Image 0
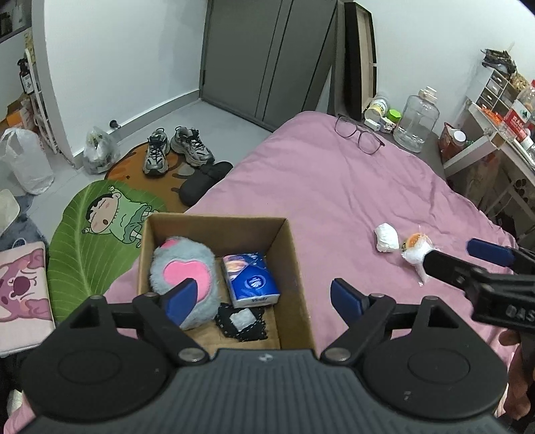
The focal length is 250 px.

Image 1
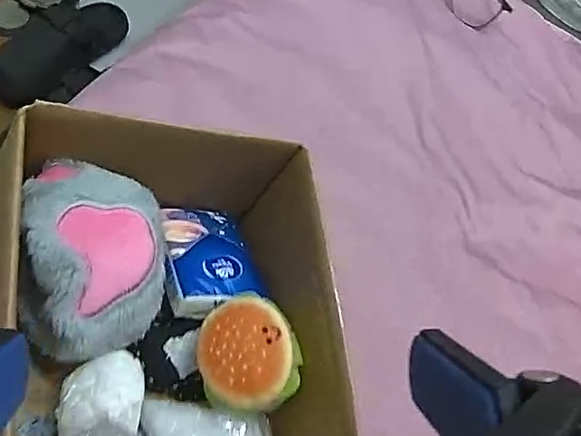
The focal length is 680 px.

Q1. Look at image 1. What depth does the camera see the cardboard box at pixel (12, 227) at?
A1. 28.3 cm.

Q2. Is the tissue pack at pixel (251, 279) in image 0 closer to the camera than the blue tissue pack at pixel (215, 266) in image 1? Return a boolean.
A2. True

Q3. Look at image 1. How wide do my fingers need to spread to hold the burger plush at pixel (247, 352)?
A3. 5.2 cm.

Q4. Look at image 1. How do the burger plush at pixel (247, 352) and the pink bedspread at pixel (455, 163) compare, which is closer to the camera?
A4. The burger plush.

